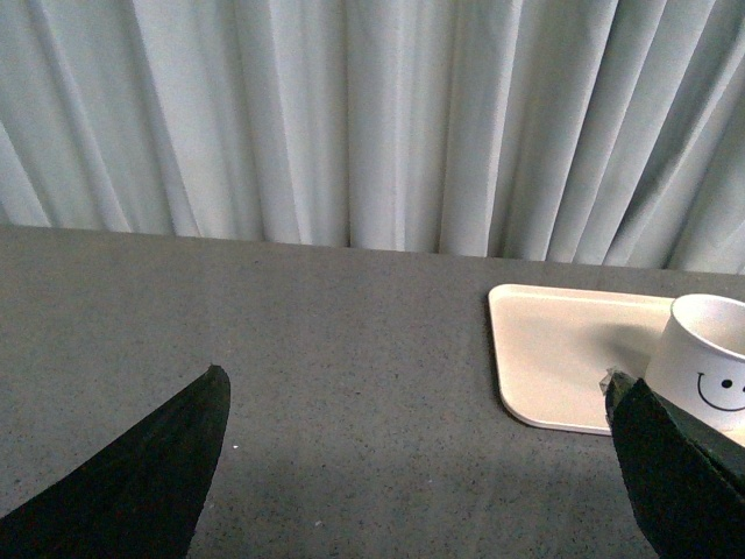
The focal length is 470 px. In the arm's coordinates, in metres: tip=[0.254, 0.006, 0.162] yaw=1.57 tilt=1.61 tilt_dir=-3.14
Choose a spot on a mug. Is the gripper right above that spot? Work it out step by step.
Mug: at (696, 366)
Where the gripper would land: below the picture
Gap right in the picture ≈ 0.243 m
Gap up in the picture ≈ 0.201 m
Picture right, in the arm's axes = (cos(yaw), sin(yaw)) = (cos(1.57), sin(1.57)) = (0.001, 1.000)
Picture up, in the arm's axes = (-sin(yaw), cos(yaw)) = (-1.000, 0.001)
Move = gap right · picture right + gap up · picture up = 0.243 · (0.001, 1.000) + 0.201 · (-1.000, 0.001) = (-0.201, 0.243) m
Target = tip + move = (0.254, 0.006) + (-0.201, 0.243) = (0.053, 0.249) m
Length of the move = √((-0.201)² + 0.243²) = 0.315 m
Lined up (within 0.02 m)? 0.315 ≥ 0.02, so no
